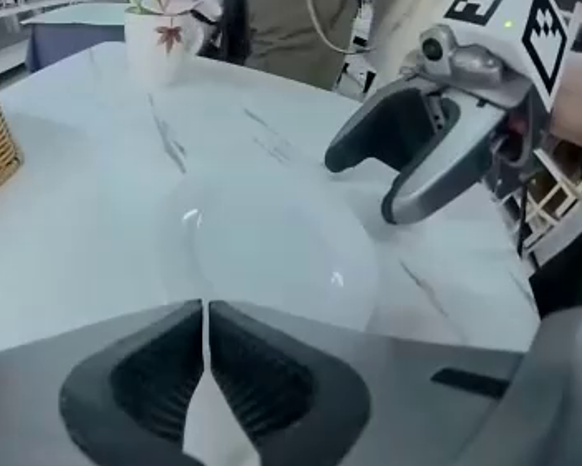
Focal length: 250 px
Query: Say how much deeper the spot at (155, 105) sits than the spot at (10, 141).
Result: Roughly 4.7 inches.
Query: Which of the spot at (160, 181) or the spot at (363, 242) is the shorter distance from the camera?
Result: The spot at (160, 181) is the nearer one.
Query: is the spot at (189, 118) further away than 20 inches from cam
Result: no
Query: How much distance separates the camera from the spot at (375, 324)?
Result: Estimated at 6.8 inches.
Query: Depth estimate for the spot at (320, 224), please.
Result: The camera is 8.0 inches from the spot at (320, 224).
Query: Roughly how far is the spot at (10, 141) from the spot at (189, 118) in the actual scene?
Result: My estimate is 6.9 inches.
